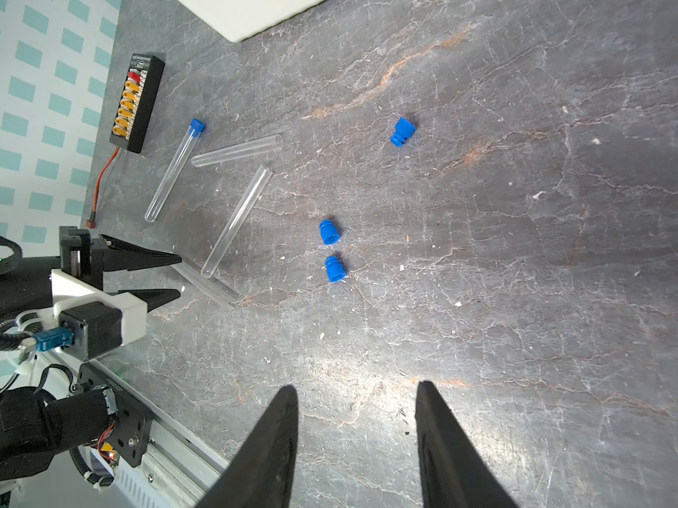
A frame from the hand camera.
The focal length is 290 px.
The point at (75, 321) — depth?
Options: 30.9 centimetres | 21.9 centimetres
21.9 centimetres
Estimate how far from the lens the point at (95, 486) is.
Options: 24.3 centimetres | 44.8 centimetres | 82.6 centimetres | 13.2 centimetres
44.8 centimetres
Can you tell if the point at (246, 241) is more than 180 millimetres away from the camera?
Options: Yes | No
Yes
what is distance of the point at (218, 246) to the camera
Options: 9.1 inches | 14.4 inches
14.4 inches
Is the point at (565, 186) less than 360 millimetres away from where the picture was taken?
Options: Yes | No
Yes
